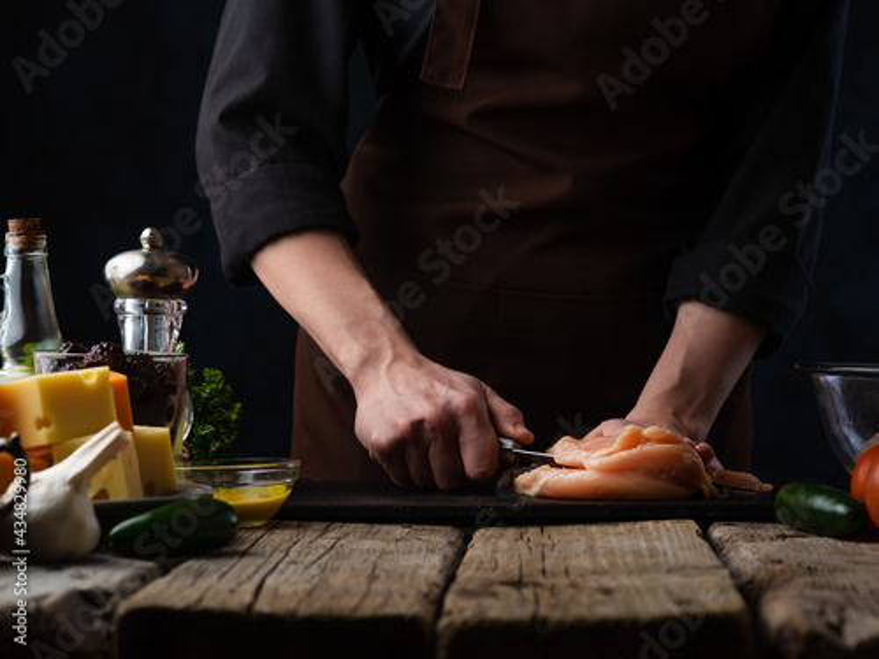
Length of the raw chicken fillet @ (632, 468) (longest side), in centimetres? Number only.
15.9

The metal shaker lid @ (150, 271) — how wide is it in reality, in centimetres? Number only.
7.0

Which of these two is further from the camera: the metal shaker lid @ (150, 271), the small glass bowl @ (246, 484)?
metal shaker lid

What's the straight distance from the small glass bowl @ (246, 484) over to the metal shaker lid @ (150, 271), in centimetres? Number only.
29.7

